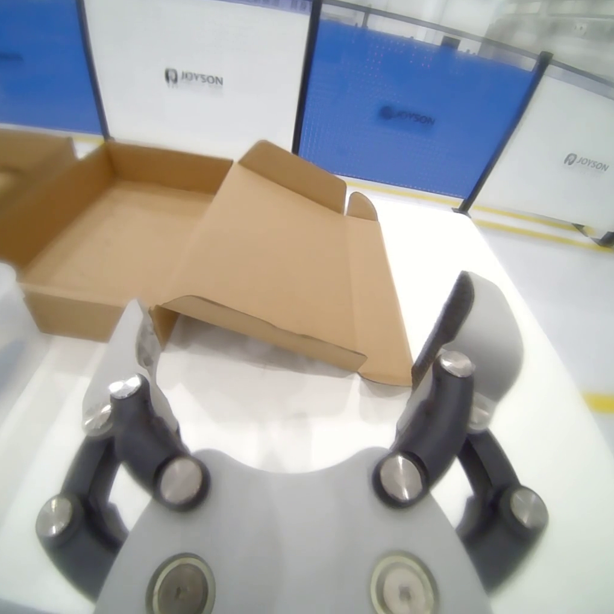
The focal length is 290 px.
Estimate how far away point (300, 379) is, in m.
0.293
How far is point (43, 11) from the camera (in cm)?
167.2
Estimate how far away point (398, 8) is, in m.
1.667
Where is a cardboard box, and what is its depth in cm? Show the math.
Location: (253, 246)
Edges: (2, 214), (390, 272)
Size in the image = √((390 - 2)² + (272 - 214)²) = 392 px
Real size ≈ 48.8 cm
Depth = focal length · real size / size in the image = 290 · 48.8 / 392 = 36.1 cm
